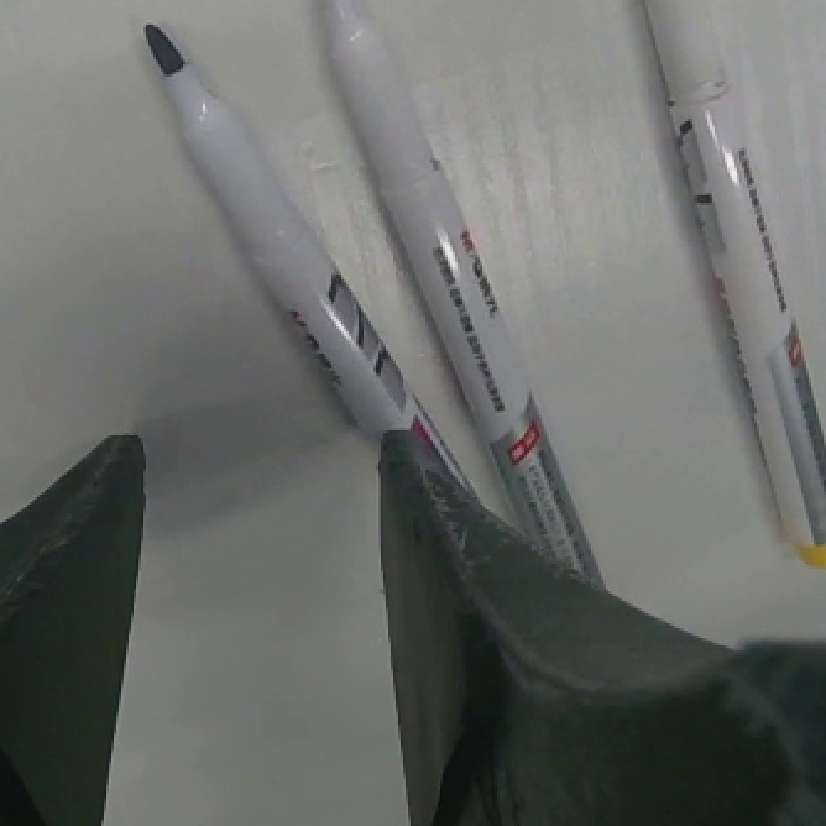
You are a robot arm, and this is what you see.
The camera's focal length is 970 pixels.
[request] Scanning the photo bottom row first and moving up, which gets encountered later, the white pen @ (x=706, y=107) or the yellow cap @ (x=822, y=555)?
[reply] The white pen
[request] If you slide a card upward over the picture from the bottom, which of the yellow cap @ (x=822, y=555) or the white pen @ (x=706, y=107) disappears later?
[reply] The white pen
[request] Placing a thin print of this photo face down on a lightbox and looking down through the paper, which side would the white pen @ (x=706, y=107) appear on: left or right?
[reply] Left
[request] To find the yellow cap @ (x=822, y=555) in a copy of this photo rotated 180 degrees, should you look on the right or left?
[reply] Left
